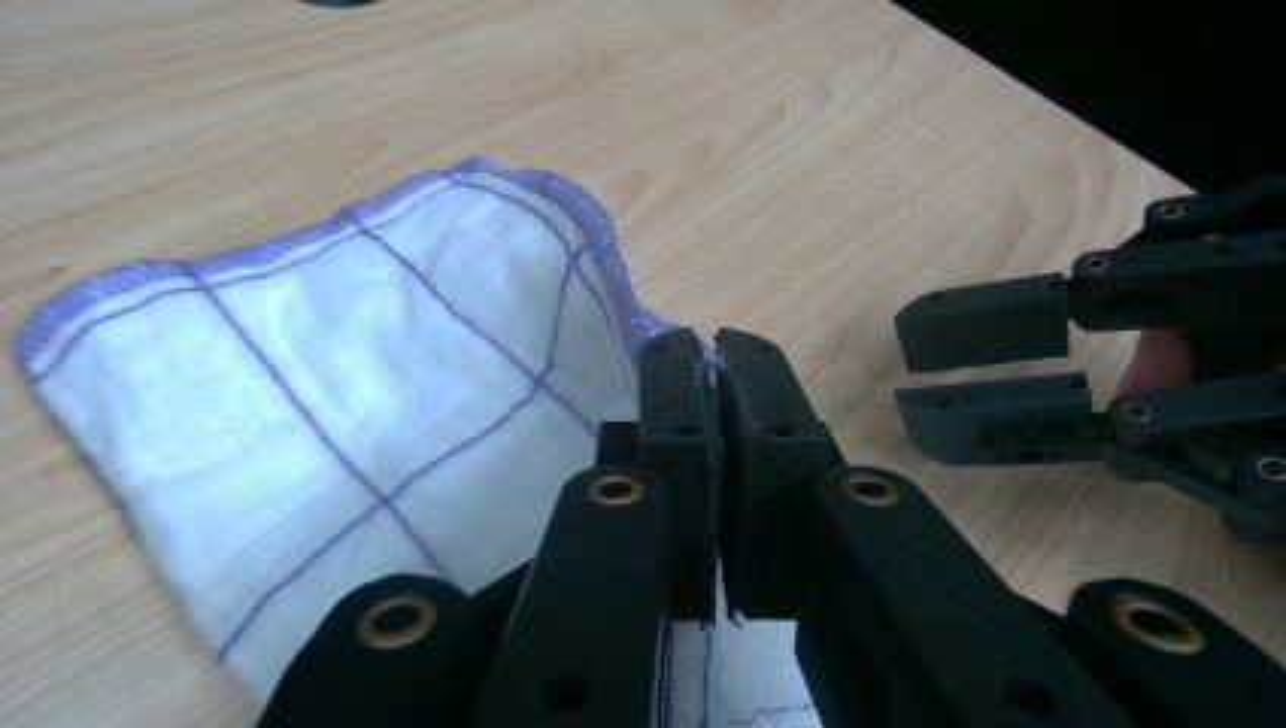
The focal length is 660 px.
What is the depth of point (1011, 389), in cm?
14.5
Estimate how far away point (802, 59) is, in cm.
31.0
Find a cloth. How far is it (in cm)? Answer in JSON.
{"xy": [332, 392], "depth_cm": 15.9}
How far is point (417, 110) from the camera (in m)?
0.239
